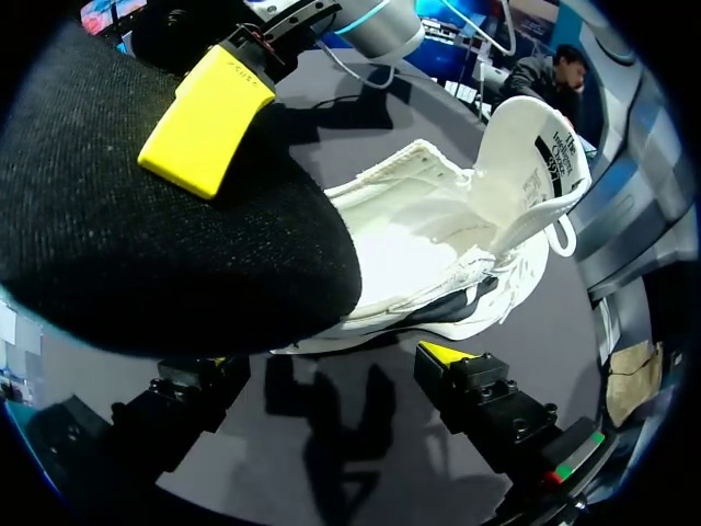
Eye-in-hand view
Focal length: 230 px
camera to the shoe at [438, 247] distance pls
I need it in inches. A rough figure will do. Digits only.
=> 8
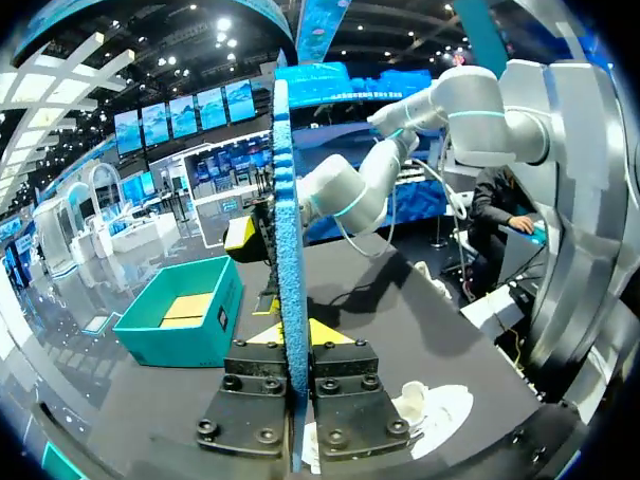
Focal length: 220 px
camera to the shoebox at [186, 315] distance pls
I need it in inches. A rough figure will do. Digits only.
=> 24
